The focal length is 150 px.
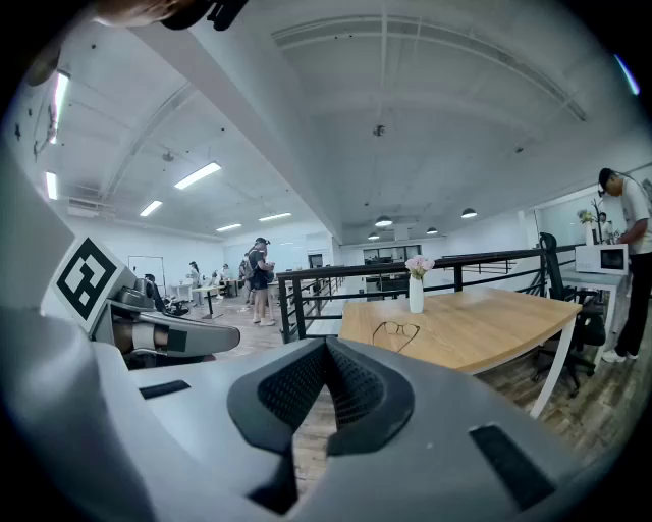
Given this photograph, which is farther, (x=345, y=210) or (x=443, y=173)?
(x=345, y=210)

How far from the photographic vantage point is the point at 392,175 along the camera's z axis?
11.639 feet

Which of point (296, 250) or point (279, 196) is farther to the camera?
point (296, 250)

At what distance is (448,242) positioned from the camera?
17.070 feet

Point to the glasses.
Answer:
(396, 331)

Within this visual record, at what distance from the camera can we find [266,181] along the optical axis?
361.2cm

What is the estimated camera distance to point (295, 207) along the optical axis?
5060 mm

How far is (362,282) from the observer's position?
22.556ft

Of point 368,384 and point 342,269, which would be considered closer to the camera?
point 368,384

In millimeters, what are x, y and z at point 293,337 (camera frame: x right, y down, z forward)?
(-323, 713, 1360)

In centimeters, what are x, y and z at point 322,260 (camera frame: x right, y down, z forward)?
(-18.8, -8.1, 520.2)

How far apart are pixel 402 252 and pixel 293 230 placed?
4613mm

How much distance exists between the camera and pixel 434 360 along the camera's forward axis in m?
0.34

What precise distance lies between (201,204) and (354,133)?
459.3 cm

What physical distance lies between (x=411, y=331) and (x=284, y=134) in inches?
73.51

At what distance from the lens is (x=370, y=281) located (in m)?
6.79

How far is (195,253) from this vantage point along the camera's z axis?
420.9 centimetres

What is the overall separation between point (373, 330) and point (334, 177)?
3902mm
